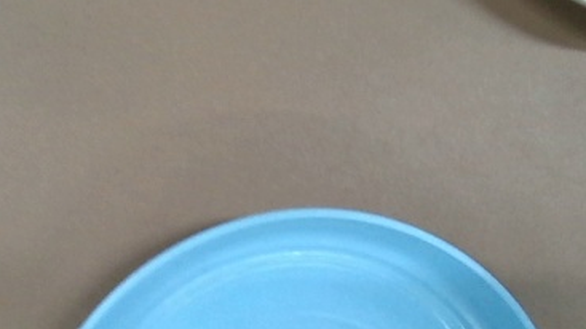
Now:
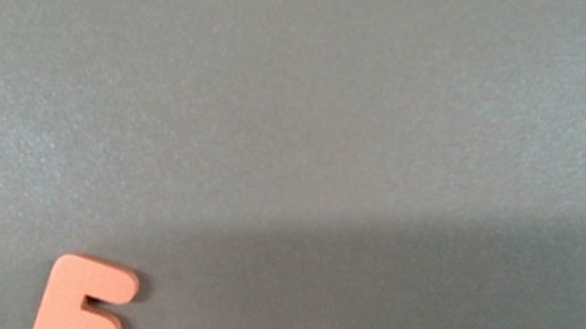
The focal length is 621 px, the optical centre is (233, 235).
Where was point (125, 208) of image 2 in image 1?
out of view
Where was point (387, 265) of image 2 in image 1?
out of view
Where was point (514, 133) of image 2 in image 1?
out of view
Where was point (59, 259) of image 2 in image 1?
out of view
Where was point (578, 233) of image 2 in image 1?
out of view
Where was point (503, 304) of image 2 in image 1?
out of view
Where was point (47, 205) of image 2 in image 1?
out of view
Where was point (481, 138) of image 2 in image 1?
out of view
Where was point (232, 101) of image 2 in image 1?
out of view
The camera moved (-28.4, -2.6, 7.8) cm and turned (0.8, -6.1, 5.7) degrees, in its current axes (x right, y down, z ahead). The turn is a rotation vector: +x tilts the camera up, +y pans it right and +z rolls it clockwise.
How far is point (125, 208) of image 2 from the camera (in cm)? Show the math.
In image 1: out of view, so can't triangulate
Estimated depth ≈ 15.5 cm
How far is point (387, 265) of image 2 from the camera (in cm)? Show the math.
In image 1: out of view, so can't triangulate
Estimated depth ≈ 15.5 cm
